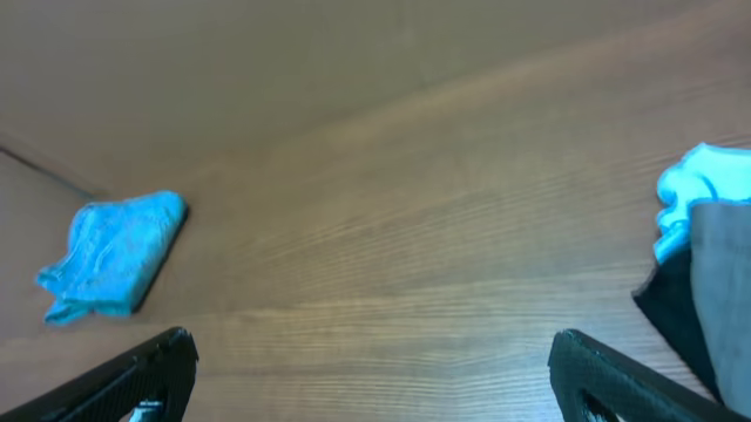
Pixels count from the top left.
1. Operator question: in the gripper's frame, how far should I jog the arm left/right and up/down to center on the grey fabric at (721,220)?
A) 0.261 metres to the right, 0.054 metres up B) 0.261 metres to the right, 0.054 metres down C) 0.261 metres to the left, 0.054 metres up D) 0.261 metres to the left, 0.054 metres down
B)
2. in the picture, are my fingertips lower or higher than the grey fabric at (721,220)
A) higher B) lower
B)
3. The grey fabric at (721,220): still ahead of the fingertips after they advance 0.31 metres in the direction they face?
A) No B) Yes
A)
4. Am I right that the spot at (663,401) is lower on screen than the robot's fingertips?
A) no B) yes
B)
